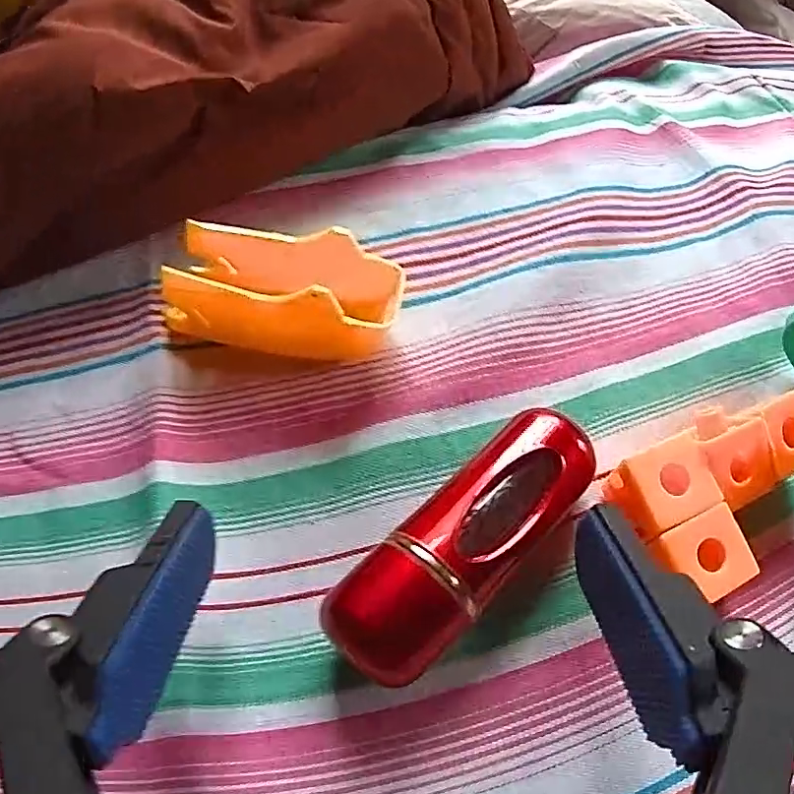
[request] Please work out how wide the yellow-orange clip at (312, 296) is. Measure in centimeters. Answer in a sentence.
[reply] The width of the yellow-orange clip at (312, 296) is 3.3 centimeters.
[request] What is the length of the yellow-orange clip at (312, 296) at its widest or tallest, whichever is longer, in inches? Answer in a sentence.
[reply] The longest side of the yellow-orange clip at (312, 296) is approximately 2.6 inches.
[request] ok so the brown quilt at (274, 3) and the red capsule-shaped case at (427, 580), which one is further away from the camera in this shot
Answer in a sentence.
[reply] Of the brown quilt at (274, 3) and the red capsule-shaped case at (427, 580), the one with the larger depth is the brown quilt.
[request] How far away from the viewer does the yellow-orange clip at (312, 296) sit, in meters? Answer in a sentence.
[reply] Looking through the camera, the yellow-orange clip at (312, 296) is about 0.150 meters away.
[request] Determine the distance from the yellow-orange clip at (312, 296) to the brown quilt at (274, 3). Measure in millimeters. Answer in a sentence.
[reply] Between the yellow-orange clip at (312, 296) and the brown quilt at (274, 3), the distance is 150 millimeters.
